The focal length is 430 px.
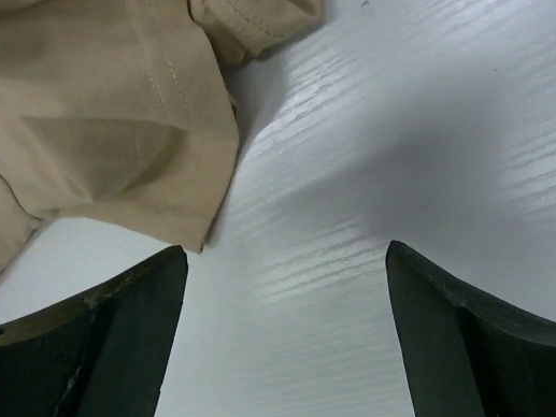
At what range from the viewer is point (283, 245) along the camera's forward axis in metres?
0.19

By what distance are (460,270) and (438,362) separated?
0.257 ft

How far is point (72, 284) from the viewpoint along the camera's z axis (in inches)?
9.79

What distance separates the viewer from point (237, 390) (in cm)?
22.8

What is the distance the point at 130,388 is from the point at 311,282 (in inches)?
3.98

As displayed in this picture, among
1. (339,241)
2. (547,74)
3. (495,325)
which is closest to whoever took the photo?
(495,325)

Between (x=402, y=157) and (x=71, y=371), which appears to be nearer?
(x=71, y=371)

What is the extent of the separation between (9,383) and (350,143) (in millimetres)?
133

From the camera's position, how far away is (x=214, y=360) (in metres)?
0.23

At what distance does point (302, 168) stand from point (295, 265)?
0.04m

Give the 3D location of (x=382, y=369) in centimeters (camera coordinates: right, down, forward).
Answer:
(4.8, 7.3, 19.2)

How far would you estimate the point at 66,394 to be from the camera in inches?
3.04

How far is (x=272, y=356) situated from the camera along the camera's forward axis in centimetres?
21.2

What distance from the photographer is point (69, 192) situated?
0.18 meters

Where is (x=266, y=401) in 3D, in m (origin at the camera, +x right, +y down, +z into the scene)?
(-0.006, 0.100, 0.223)

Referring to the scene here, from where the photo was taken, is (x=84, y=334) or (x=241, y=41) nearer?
(x=84, y=334)

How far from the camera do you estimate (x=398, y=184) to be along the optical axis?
0.16 metres

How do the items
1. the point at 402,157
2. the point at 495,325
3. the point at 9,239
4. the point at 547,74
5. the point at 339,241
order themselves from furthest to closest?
the point at 9,239
the point at 339,241
the point at 402,157
the point at 547,74
the point at 495,325

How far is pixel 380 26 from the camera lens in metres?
0.15

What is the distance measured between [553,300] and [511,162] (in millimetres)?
56

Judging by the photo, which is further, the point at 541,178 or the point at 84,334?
the point at 541,178

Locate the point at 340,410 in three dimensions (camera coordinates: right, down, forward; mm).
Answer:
(31, 98, 207)

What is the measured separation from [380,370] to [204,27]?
16.1 centimetres
